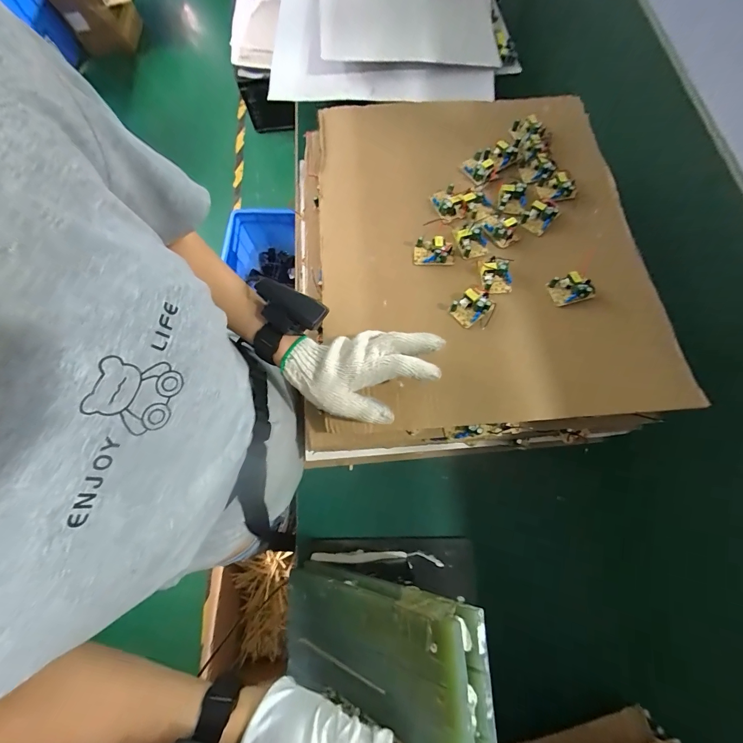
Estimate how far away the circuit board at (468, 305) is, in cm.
41.3
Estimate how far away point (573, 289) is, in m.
0.408
